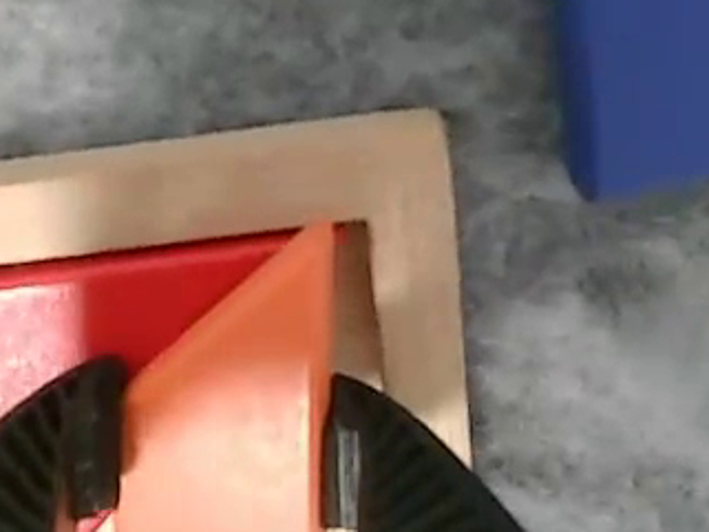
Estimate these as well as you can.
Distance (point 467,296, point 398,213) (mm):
24
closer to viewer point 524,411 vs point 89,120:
point 89,120
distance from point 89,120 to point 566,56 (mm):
55
